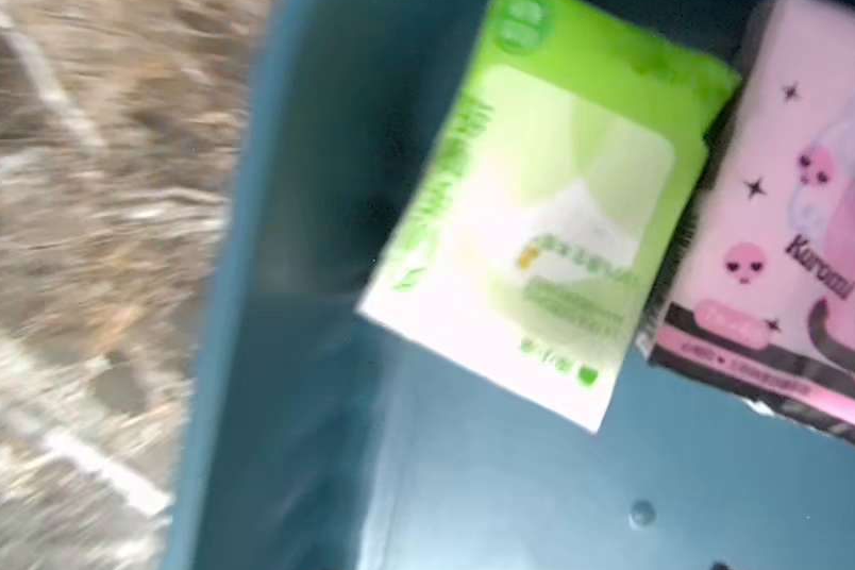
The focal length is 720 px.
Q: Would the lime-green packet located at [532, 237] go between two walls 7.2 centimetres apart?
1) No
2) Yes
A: 2
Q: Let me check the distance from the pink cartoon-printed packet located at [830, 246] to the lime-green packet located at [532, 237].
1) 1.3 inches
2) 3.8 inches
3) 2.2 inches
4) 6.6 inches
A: 3
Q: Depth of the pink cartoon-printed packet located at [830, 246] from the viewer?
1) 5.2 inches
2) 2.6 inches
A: 1
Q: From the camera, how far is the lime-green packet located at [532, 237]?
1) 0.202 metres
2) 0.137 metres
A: 2
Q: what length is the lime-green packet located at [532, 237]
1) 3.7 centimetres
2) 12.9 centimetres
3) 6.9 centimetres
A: 3
